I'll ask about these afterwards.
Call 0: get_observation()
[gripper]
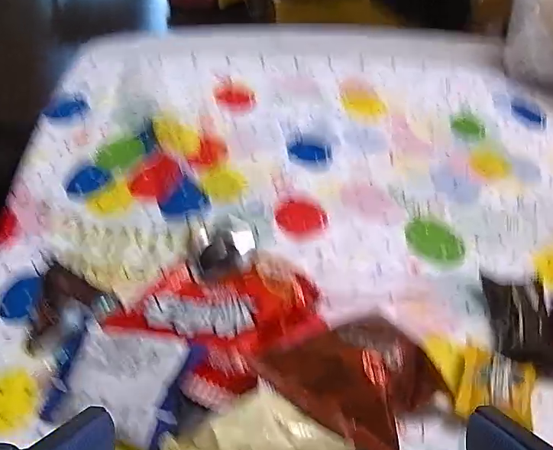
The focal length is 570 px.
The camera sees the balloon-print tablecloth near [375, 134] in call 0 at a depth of 53.3cm.
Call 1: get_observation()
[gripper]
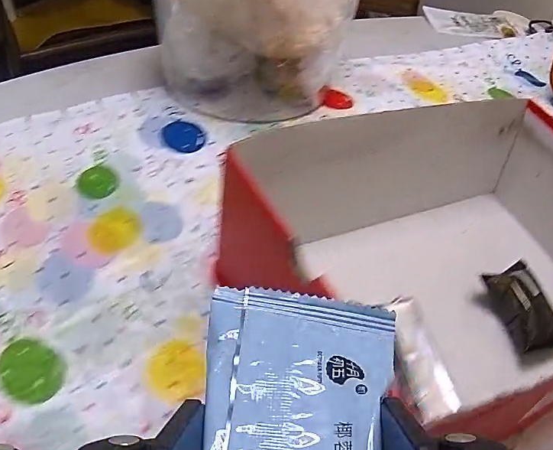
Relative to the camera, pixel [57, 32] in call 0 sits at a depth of 244.0cm.
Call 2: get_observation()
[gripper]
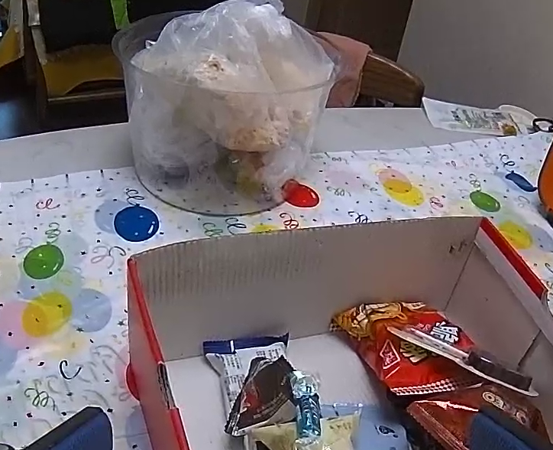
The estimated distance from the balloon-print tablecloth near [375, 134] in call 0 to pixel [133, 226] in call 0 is 24.6cm.
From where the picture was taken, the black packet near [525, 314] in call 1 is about 38.2cm away.
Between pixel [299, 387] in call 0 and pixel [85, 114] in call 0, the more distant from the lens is pixel [85, 114] in call 0.
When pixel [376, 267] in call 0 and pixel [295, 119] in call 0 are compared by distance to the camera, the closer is pixel [376, 267] in call 0.
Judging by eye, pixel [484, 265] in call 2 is 44.2cm from the camera.
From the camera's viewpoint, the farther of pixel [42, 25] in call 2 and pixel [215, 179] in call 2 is pixel [42, 25] in call 2.
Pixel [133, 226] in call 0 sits 41.5cm from the camera.
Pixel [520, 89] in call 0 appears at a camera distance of 64.9cm.
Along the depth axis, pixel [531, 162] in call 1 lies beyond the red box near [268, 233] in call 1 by 14.8cm.
